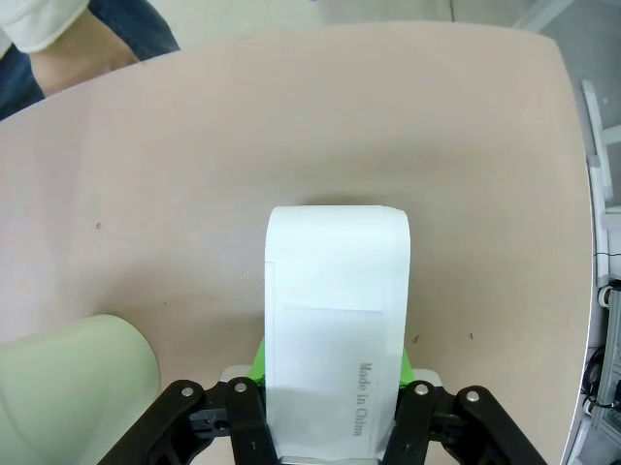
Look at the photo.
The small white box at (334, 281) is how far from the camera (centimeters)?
About 10.4 cm from the camera.
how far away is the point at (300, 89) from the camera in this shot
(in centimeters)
Roughly 17.0 cm from the viewpoint.
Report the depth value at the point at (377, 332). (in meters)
0.102 m from the camera.
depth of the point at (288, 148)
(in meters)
The point at (288, 148) sits about 0.174 m away.
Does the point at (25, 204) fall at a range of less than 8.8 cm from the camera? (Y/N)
N.
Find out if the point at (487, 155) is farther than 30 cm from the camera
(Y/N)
N.
